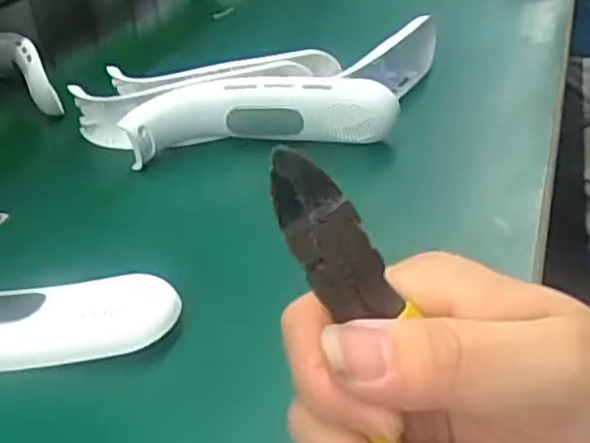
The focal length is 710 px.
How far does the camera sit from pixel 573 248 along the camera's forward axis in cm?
102.5

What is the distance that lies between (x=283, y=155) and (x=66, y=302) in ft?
0.792

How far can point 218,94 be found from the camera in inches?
21.04

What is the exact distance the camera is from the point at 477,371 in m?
0.170

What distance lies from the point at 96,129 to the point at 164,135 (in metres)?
0.083

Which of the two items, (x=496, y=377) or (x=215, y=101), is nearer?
(x=496, y=377)

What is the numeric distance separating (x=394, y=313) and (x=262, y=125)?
37.2cm

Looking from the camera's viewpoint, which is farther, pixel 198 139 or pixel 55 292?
pixel 198 139

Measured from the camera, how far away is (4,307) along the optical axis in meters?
0.377

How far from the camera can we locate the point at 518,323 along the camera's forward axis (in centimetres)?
18.4

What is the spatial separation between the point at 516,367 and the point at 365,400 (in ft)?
0.121

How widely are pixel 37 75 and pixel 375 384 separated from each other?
1.871ft

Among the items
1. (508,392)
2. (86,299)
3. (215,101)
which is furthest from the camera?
(215,101)

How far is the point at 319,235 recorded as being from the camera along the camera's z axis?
17.6 cm

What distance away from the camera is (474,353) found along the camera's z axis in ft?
0.563

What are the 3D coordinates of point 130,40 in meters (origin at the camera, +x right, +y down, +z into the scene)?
(-0.388, -0.426, 1.657)

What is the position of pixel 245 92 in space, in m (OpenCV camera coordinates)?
(-0.037, -0.098, 0.532)

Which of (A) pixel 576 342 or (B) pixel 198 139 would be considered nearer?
(A) pixel 576 342

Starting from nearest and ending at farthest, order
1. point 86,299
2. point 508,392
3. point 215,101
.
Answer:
point 508,392, point 86,299, point 215,101

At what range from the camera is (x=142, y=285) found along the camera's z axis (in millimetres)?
375

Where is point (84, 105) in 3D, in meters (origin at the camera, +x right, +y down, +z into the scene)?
(-0.174, -0.096, 0.582)

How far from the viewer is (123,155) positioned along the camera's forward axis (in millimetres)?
562

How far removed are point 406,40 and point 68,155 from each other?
11.60 inches
